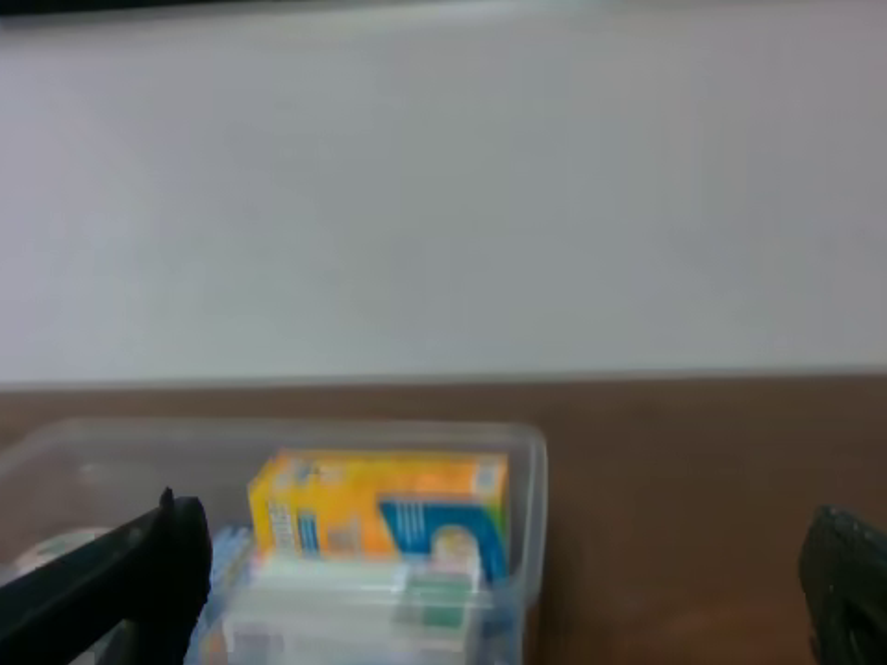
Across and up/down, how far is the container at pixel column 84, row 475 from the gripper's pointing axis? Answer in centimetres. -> left 26.6 centimetres / down 16.8 centimetres
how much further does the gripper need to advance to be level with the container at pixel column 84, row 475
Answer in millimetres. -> 230 millimetres
